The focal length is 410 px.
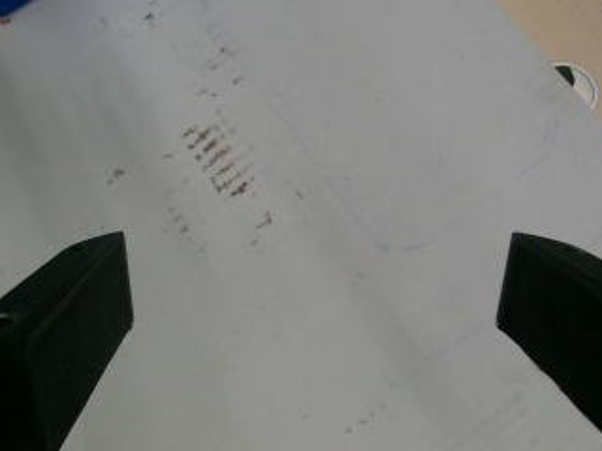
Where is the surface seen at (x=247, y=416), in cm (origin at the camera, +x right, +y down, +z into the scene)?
(-4.0, 14.1, 29.9)

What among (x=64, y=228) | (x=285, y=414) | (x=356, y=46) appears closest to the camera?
(x=285, y=414)

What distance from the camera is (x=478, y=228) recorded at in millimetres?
319

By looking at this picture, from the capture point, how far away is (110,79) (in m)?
0.342

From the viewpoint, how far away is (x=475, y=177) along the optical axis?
12.80 inches

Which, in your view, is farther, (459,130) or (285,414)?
(459,130)

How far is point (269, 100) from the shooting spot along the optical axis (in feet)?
1.108

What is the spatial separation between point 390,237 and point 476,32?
188 mm

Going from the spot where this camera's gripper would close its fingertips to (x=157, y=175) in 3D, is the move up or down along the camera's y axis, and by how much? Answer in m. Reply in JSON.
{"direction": "up", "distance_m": 0.047}

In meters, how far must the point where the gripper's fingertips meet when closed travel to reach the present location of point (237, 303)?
0.212

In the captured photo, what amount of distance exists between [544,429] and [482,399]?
45mm

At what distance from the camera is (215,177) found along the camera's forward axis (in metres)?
0.328

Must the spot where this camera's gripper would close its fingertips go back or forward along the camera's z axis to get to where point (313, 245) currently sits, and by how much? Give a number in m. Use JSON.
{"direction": "forward", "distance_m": 0.205}

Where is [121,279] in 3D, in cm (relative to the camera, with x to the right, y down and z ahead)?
(-4.0, 1.2, 8.9)

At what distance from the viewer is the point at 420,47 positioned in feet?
1.128

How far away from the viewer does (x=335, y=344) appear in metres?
0.306

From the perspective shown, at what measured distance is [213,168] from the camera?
32.9 cm

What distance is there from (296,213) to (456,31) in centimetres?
20.3

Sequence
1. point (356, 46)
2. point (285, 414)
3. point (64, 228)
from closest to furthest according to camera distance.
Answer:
point (285, 414) < point (64, 228) < point (356, 46)

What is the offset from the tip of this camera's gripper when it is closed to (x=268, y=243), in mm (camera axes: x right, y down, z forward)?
(-28, 7, 206)

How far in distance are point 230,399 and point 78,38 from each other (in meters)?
0.333

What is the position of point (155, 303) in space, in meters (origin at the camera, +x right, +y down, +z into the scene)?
(-0.114, 0.061, 0.312)

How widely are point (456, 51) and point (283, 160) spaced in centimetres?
16.9

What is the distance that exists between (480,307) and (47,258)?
0.339m

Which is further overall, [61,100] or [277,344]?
[61,100]

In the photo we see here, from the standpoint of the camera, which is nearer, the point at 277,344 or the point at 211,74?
the point at 277,344

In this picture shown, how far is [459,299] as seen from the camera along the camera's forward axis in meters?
0.310
